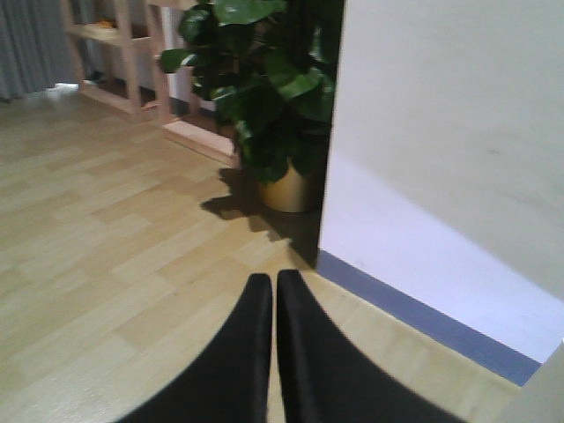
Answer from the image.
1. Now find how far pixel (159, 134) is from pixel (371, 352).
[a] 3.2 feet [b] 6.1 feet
[b] 6.1 feet
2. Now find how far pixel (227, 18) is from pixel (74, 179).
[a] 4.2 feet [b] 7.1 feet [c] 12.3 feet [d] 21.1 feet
[a] 4.2 feet
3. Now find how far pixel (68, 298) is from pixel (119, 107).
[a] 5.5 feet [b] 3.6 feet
[a] 5.5 feet
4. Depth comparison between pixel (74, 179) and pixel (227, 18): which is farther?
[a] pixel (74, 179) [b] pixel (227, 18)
[a] pixel (74, 179)
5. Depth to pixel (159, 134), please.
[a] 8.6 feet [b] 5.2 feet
[a] 8.6 feet
